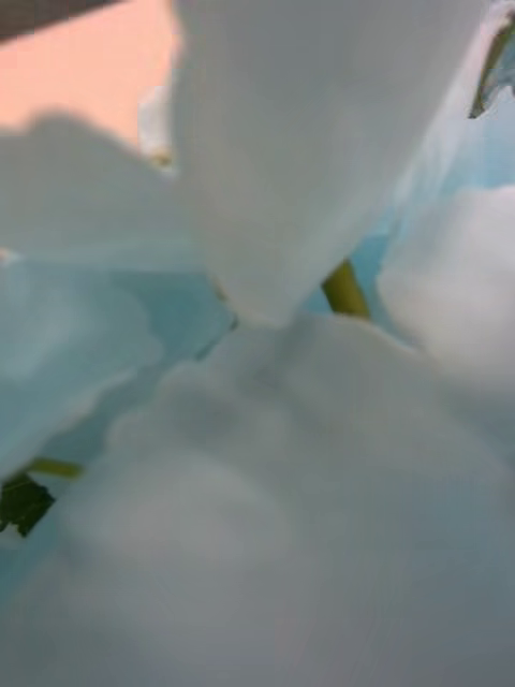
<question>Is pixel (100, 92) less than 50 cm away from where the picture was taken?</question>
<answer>yes</answer>
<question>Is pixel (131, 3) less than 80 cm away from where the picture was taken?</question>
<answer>yes</answer>
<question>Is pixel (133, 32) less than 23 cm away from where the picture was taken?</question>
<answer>no</answer>
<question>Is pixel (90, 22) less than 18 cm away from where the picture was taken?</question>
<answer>no</answer>
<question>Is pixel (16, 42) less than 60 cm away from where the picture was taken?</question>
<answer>yes</answer>
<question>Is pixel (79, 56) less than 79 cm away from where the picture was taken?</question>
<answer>yes</answer>
